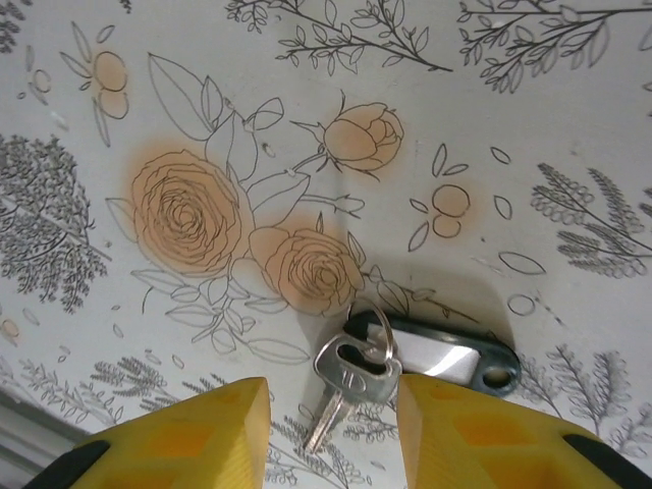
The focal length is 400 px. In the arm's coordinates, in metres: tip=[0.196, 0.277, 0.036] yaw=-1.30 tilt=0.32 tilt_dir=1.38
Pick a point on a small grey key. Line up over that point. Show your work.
Small grey key: at (357, 381)
Going straight down, the gripper lands at: (353, 348)
Gap right in the picture ≈ 0.001 m
Gap up in the picture ≈ -0.013 m
Picture right, in the arm's axes = (cos(yaw), sin(yaw)) = (cos(-1.30), sin(-1.30)) = (0.267, -0.964)
Picture up, in the arm's axes = (-sin(yaw), cos(yaw)) = (0.964, 0.267)
Move = gap right × picture right + gap up × picture up = 0.001 × (0.267, -0.964) + (-0.013) × (0.964, 0.267) = (-0.012, -0.004) m
Target = tip + move = (0.196, 0.277) + (-0.012, -0.004) = (0.184, 0.273) m
Length of the move = √((-0.012)² + (-0.004)²) = 0.013 m
Already lined up (within 0.02 m)? 0.013 < 0.02, so yes
